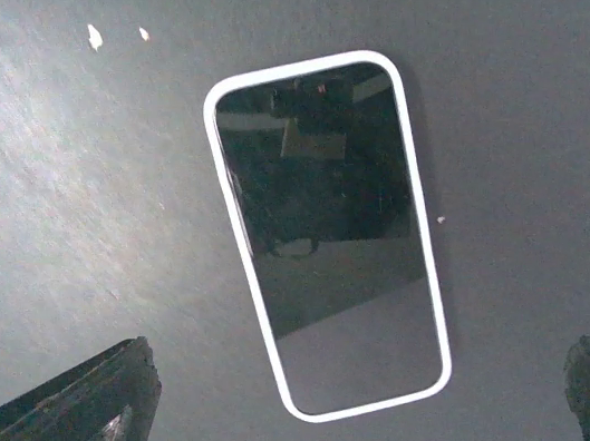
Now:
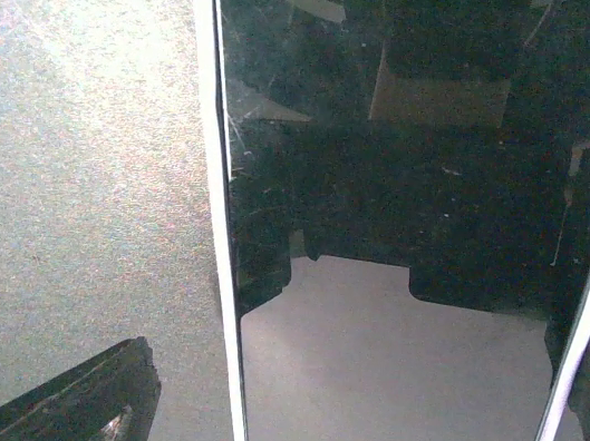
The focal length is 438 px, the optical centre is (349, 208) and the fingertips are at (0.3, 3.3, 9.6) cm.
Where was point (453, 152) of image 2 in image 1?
[335, 165]
